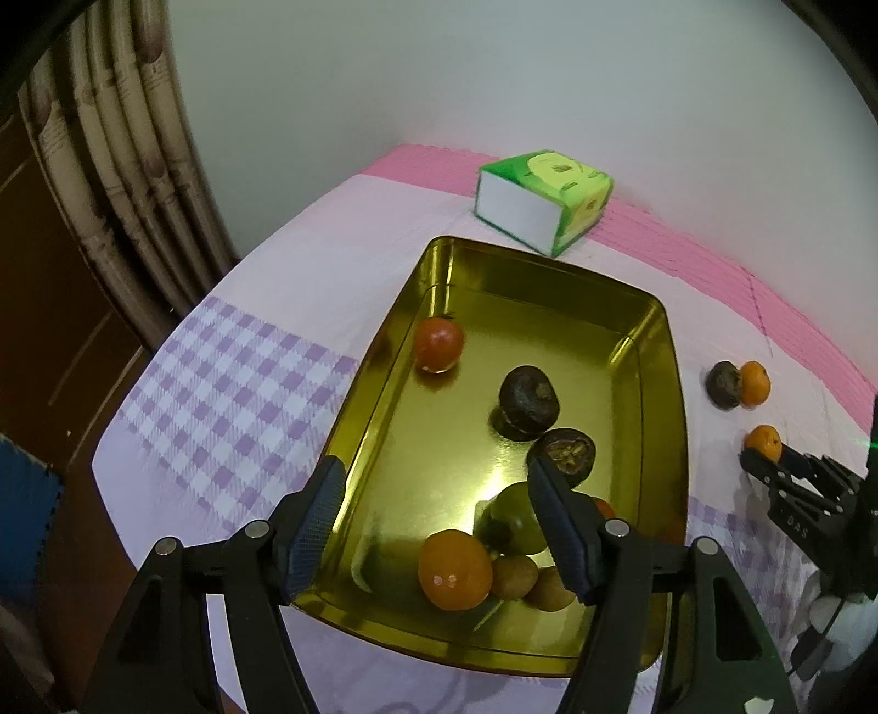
With respect to the green tissue box at <544, 199>, does the orange fruit at <455, 576> appear down or up in the frame? Return JSON.
Answer:
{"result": "down"}
Is the orange-red tomato at <437, 335> less wide than 5.7 cm? Return JSON.
Answer:
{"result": true}
Does moving the orange fruit at <455, 576> to where the green tissue box at <544, 199> is mean moving it farther from the camera or closer to the camera? Return JSON.
Answer:
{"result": "farther"}
From the camera's point of view, does the orange fruit at <455, 576> need to move closer or farther to get to the orange-red tomato at <437, 335>? Return JSON.
Answer:
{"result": "farther"}
The orange-red tomato at <437, 335> is the goal: which vertical direction on screen gets the green tissue box at <544, 199> there? Return JSON.
Answer:
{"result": "down"}
